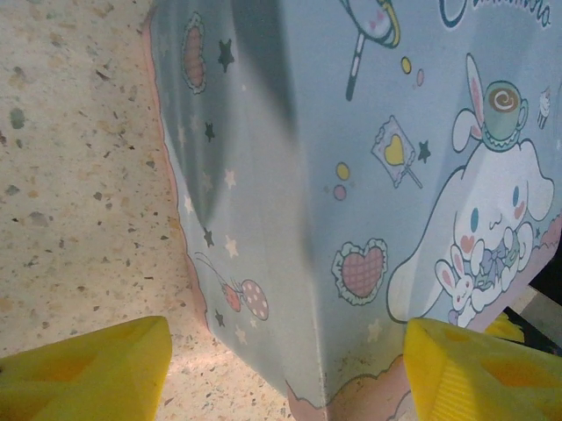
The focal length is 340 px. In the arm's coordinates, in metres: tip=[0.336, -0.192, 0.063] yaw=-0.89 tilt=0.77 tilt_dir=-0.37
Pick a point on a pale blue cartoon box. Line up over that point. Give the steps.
Pale blue cartoon box: pixel (363, 148)
Going straight down, the gripper lands at: (285, 335)
Offset right in the image ≈ 0.003 m
Offset up in the image ≈ 0.049 m
Image right, in the arm's axes = (cos(yaw), sin(yaw)) = (cos(-0.89), sin(-0.89)) = (0.629, -0.777)
Image up, in the arm's axes = (-sin(yaw), cos(yaw)) = (0.777, 0.629)
Move = offset right × image right + offset up × image up = 0.003 × (0.629, -0.777) + 0.049 × (0.777, 0.629) = (0.040, 0.028) m
New position = tip + move = (0.336, -0.192) + (0.040, 0.028) = (0.376, -0.164) m
Length of the move = √(0.040² + 0.028²) = 0.049 m
Already lined up (within 0.02 m)? 0.049 ≥ 0.02, so no
